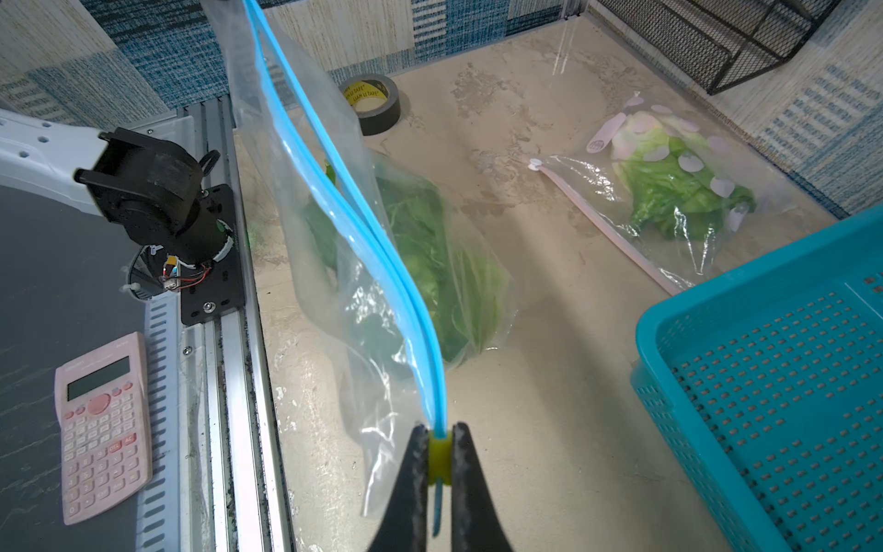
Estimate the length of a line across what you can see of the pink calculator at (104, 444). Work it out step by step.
Actual span: about 15.5 cm
Endpoints: (98, 348), (108, 509)
Apparent span = sqrt((108 - 98)^2 + (509 - 348)^2) = 161 px
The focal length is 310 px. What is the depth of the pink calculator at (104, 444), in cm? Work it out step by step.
Depth = focal length * actual span / apparent span = 310 * 15.5 / 161 = 29.8 cm
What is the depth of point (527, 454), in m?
0.301
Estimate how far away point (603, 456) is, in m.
0.297
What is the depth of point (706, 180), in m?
0.327
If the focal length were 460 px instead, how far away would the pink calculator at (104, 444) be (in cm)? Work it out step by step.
Depth = focal length * actual span / apparent span = 460 * 15.5 / 161 = 44.3 cm
